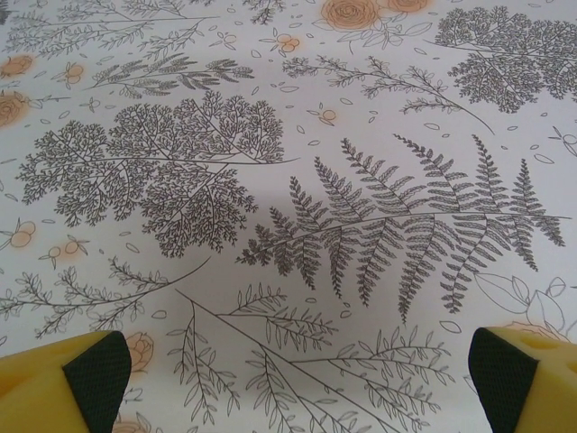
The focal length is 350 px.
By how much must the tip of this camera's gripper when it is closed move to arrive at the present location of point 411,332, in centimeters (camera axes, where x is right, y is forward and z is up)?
(5.2, 6.2, -1.7)

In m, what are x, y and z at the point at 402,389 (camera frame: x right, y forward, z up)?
(0.047, 0.147, -0.072)

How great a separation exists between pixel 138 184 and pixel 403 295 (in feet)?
0.50

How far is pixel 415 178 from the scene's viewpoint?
0.614 ft

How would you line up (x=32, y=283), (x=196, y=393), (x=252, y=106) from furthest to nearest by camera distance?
(x=252, y=106) → (x=32, y=283) → (x=196, y=393)

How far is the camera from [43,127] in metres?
0.22

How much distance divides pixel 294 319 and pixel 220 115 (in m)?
0.13

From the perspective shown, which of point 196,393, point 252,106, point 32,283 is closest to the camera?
point 196,393

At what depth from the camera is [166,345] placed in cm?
16.0

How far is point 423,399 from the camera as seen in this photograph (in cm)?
14.5

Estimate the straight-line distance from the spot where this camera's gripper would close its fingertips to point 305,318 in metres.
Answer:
0.07

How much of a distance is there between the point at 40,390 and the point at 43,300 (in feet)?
0.44

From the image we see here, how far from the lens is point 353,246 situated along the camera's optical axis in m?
0.17

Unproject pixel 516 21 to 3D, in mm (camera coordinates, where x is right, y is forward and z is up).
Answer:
(148, 229, 129)

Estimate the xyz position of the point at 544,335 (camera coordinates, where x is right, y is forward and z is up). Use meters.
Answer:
(0.110, 0.151, -0.051)

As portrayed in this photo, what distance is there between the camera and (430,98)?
8.18 inches

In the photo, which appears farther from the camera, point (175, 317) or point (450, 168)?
point (450, 168)

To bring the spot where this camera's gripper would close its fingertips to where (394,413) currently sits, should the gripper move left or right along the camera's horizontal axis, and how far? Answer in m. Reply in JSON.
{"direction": "right", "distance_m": 0.040}

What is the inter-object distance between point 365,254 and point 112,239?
132 millimetres

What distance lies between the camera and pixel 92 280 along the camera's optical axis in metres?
0.18

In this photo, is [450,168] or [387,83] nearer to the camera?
[450,168]

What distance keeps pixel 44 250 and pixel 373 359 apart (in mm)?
176

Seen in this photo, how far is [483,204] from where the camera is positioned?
178 mm

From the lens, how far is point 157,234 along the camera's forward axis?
0.603 ft

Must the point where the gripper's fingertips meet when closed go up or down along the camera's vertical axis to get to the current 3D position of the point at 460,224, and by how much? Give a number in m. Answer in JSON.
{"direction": "up", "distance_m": 0.031}

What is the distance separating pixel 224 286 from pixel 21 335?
10.0 cm
